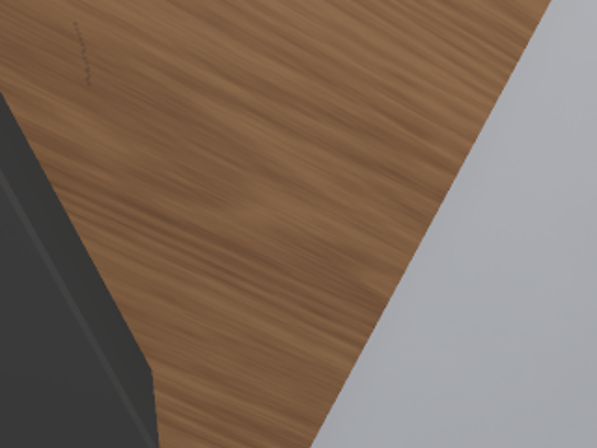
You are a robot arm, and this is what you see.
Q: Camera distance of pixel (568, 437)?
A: 0.190 m.
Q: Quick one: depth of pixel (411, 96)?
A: 0.167 m.
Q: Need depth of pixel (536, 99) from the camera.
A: 0.175 m.
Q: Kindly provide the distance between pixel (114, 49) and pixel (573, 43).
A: 0.087 m.
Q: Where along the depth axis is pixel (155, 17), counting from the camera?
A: 0.156 m.
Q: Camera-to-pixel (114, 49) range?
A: 0.156 m.
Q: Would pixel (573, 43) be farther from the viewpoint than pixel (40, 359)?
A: Yes.
